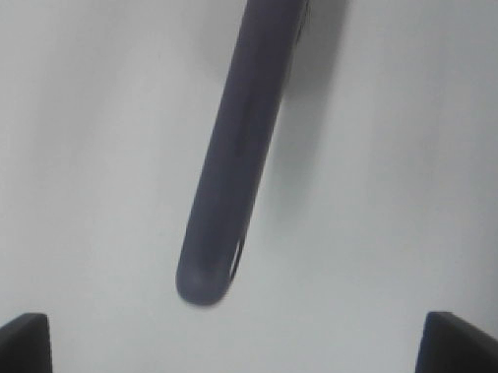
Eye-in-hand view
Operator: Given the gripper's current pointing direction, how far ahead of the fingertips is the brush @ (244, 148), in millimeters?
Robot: 122 mm
